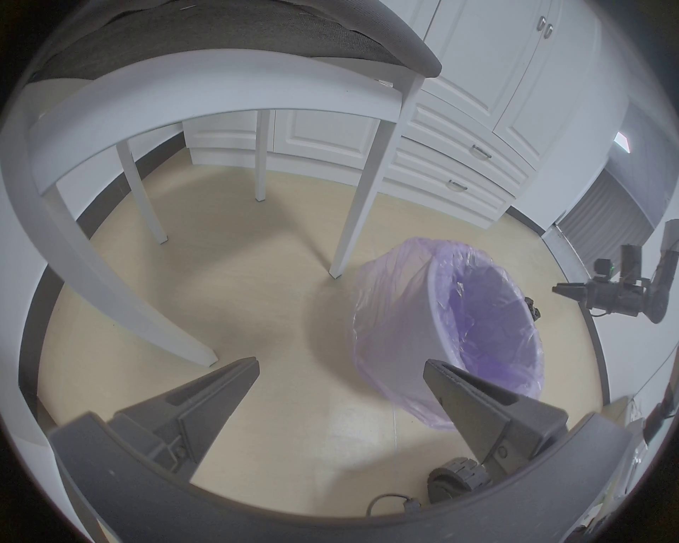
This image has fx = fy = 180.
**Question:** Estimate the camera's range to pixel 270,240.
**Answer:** 47.7 cm.

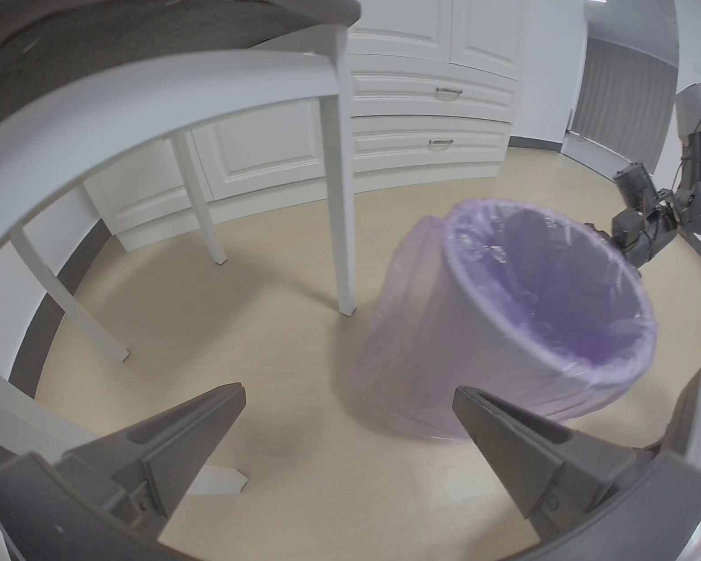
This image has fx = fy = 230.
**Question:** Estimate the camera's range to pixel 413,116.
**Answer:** 64.3 cm.

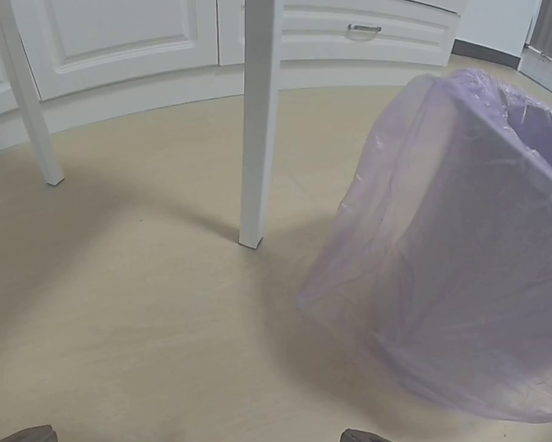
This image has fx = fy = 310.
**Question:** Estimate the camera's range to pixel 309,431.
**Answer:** 24.6 cm.

